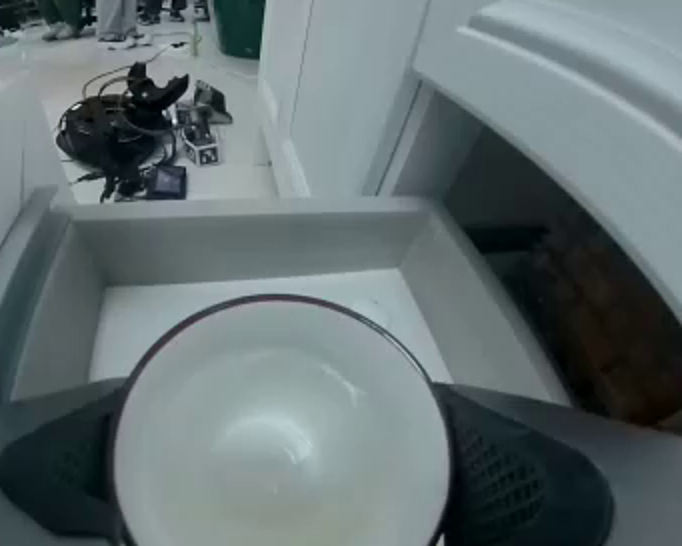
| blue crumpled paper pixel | Blue crumpled paper not found. |
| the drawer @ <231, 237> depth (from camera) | 143 mm. |
